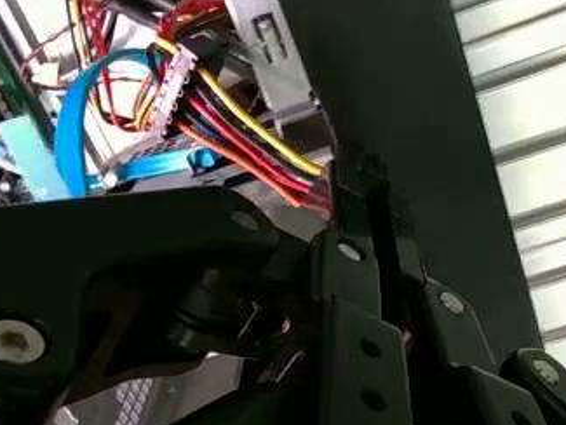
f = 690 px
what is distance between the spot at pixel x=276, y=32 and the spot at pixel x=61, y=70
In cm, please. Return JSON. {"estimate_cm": 19.2}
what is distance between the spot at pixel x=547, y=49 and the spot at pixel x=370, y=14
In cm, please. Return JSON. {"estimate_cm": 20.3}
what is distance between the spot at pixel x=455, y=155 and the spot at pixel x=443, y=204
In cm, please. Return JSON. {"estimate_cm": 1.3}
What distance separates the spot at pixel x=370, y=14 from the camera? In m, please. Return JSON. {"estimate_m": 0.159}
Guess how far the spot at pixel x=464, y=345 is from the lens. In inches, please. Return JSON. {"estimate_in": 4.4}
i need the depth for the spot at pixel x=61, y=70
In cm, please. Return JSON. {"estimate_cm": 32.9}
